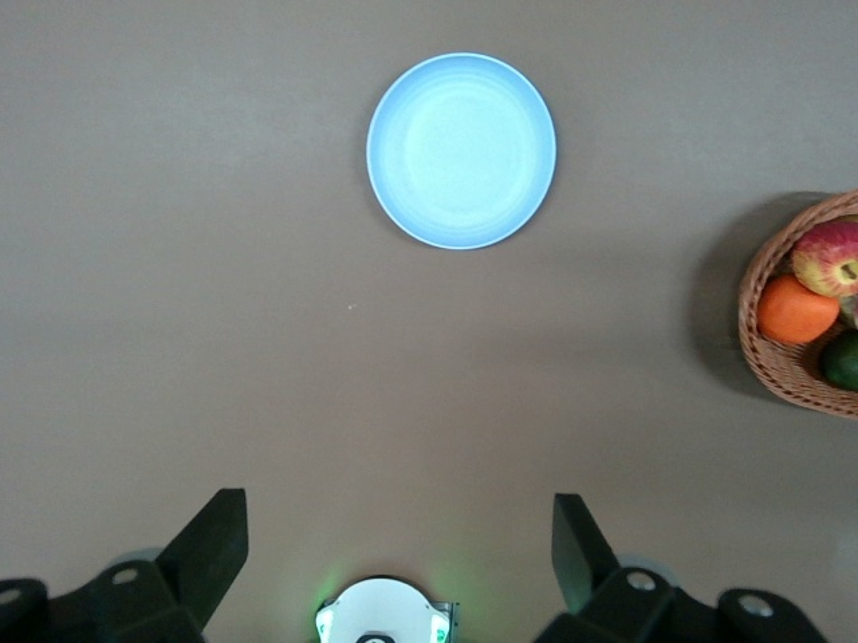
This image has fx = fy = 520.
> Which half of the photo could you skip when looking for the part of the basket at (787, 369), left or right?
left
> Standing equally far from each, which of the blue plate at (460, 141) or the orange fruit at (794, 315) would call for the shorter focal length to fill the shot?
the blue plate
